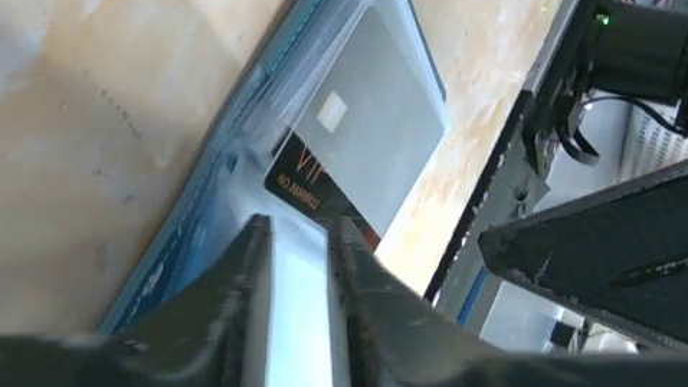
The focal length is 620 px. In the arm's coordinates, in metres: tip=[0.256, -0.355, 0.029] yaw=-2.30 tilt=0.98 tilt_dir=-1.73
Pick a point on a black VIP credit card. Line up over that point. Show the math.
Black VIP credit card: pixel (298, 183)
Spot straight below the gripper: (266, 218)
Gap right in the picture ~ 0.013 m
Gap up in the picture ~ 0.005 m
Picture right, in the arm's axes = (cos(yaw), sin(yaw)) = (cos(-2.30), sin(-2.30)) = (-0.666, -0.746)
Picture up, in the arm's axes = (-sin(yaw), cos(yaw)) = (0.746, -0.666)
Move = gap right * picture right + gap up * picture up = 0.013 * (-0.666, -0.746) + 0.005 * (0.746, -0.666) = (-0.005, -0.013) m
New position = tip + move = (0.256, -0.355) + (-0.005, -0.013) = (0.251, -0.368) m
Length of the move = sqrt((-0.005)**2 + (-0.013)**2) = 0.014 m
Already lined up (within 0.02 m)? 0.014 < 0.02, so yes
